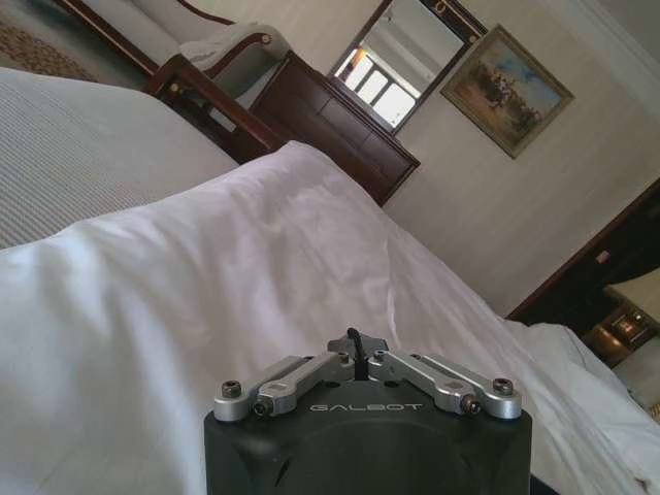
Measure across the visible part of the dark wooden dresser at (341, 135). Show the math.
True size ≈ 113.9 cm
Endpoints: (269, 81), (402, 181)
Apparent size = √((402 − 269)² + (181 − 81)²) = 166 px
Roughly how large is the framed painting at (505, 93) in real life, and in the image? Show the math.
True size ≈ 81.1 cm
Endpoints: (467, 56), (542, 128)
Apparent size = √((542 − 467)² + (128 − 56)²) = 104 px
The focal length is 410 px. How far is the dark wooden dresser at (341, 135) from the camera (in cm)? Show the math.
Depth = focal length × true size ÷ apparent size = 410 × 113.9 ÷ 166 = 281.3 cm
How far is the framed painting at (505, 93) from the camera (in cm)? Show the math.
Depth = focal length × true size ÷ apparent size = 410 × 81.1 ÷ 104 = 319.7 cm
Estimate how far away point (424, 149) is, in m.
3.253
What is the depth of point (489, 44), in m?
3.006
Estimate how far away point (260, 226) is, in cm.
48.9
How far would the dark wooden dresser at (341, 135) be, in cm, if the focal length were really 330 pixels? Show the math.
Depth = focal length × true size ÷ apparent size = 330 × 113.9 ÷ 166 = 226.4 cm
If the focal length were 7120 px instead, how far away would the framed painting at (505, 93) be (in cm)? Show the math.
Depth = focal length × true size ÷ apparent size = 7120 × 81.1 ÷ 104 = 5552.2 cm
